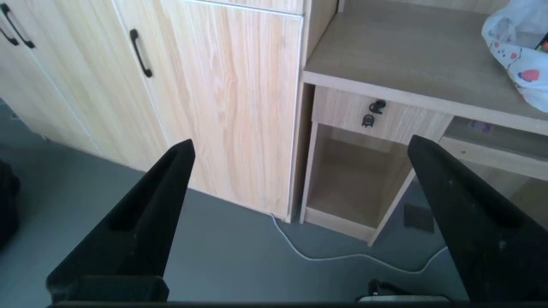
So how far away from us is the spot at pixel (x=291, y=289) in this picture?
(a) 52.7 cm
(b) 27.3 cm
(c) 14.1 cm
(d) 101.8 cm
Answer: (d)
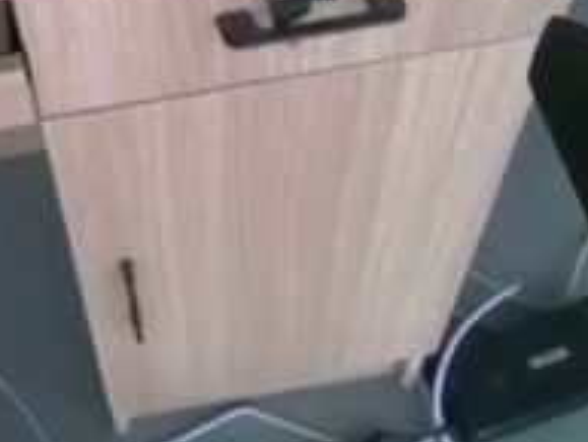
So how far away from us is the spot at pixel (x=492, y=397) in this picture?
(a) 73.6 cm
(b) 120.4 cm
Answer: (b)
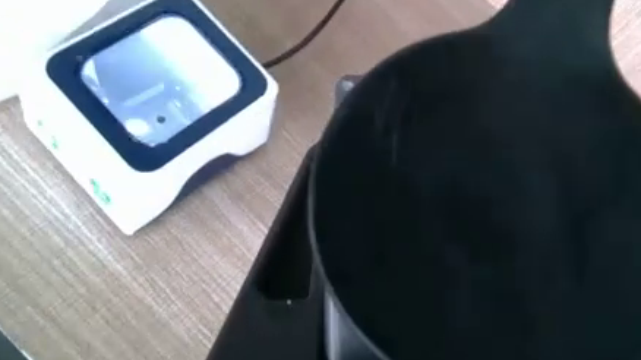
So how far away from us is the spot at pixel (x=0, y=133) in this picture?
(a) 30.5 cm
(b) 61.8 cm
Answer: (a)
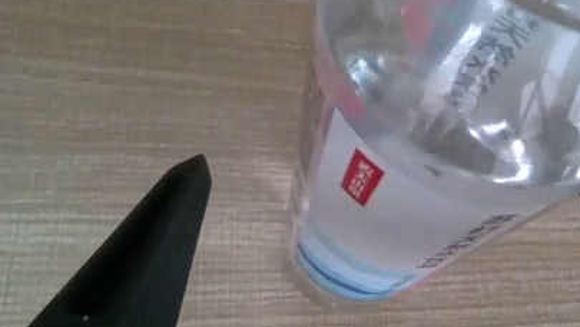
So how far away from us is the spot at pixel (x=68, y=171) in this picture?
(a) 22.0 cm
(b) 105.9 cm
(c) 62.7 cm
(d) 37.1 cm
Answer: (a)
